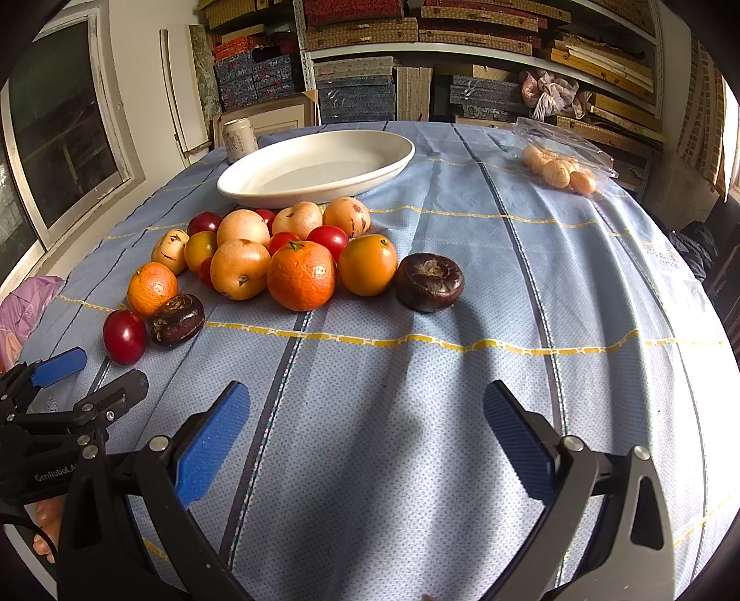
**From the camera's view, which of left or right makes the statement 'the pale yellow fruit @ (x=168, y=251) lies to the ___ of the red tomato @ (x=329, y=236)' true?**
left

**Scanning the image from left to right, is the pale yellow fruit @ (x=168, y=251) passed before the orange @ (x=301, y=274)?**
yes

